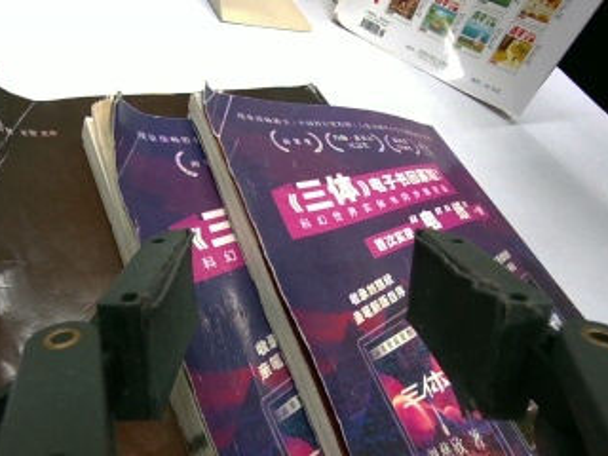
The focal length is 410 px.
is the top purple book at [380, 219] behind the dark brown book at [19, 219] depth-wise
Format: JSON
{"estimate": true}
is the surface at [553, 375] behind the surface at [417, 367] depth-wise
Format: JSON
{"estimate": false}
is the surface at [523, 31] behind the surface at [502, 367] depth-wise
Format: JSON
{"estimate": true}
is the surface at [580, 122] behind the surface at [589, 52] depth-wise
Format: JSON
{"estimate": false}
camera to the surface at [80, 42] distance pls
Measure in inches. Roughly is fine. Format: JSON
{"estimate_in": 8}
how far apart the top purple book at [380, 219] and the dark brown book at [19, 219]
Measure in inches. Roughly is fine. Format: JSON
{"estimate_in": 6}
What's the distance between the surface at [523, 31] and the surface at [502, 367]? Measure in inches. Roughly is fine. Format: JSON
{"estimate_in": 15}
